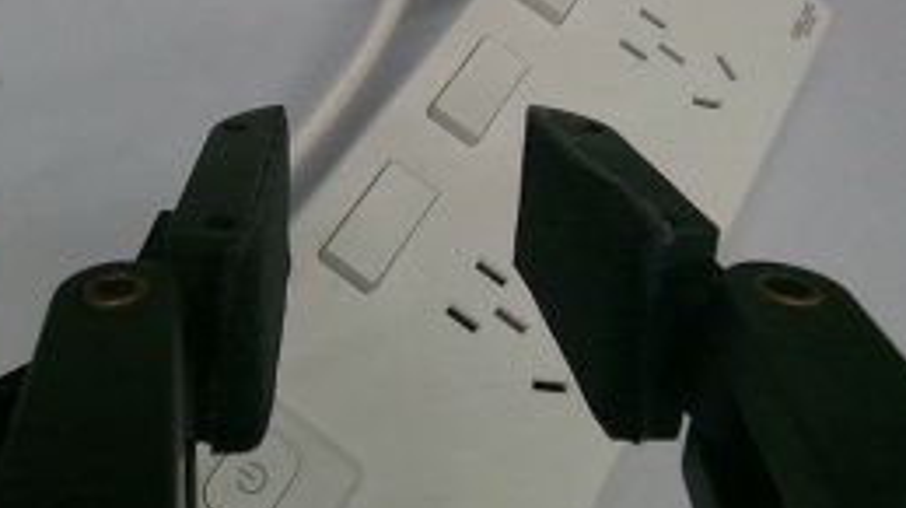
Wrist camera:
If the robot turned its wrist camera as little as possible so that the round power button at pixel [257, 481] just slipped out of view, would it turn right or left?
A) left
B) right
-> B
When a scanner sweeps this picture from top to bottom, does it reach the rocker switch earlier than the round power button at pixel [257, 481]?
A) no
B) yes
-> B
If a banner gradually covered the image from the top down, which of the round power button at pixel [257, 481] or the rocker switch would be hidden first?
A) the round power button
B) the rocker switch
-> B
